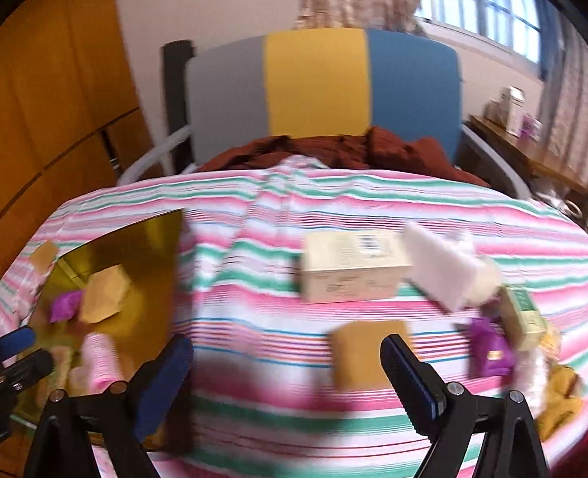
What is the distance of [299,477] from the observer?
11.2 cm

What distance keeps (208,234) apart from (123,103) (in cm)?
129.3

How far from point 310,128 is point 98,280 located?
0.821 metres

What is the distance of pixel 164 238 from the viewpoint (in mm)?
308

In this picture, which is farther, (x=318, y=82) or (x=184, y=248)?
(x=318, y=82)

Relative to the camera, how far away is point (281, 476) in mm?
113

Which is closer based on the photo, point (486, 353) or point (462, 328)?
point (486, 353)

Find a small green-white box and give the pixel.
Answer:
(524, 318)

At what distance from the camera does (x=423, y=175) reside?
0.398 metres

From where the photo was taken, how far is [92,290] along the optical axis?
0.231 metres

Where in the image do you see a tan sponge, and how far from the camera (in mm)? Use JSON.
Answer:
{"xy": [361, 354], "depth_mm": 161}

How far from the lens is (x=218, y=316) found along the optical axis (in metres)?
0.218

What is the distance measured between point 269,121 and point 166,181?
1.729ft

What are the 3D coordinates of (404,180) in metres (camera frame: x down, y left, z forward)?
(-0.104, -0.190, 0.391)

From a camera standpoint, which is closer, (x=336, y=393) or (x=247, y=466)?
(x=247, y=466)

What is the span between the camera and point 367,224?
0.317 m

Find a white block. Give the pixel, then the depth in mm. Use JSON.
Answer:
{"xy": [440, 269], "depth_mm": 208}

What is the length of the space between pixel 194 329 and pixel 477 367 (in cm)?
27.9

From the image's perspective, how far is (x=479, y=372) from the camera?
0.512 ft

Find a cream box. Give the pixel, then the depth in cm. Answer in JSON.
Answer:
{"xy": [351, 265], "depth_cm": 20.5}

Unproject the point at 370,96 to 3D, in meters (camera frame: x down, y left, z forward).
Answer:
(-0.510, -0.270, 0.741)

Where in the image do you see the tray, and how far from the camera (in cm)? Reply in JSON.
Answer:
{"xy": [155, 273], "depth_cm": 28.1}
